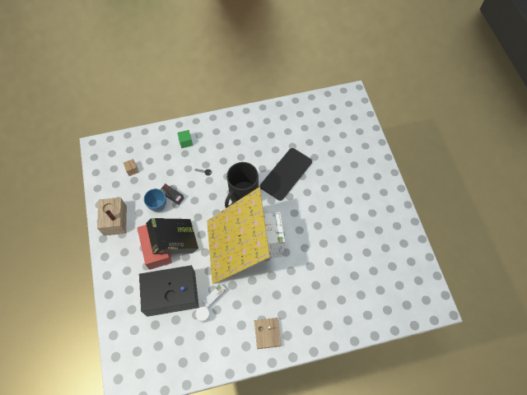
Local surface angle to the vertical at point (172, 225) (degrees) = 50
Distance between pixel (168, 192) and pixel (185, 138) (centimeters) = 16.4
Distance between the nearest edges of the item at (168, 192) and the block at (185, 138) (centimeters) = 12.4
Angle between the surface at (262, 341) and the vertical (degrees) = 90
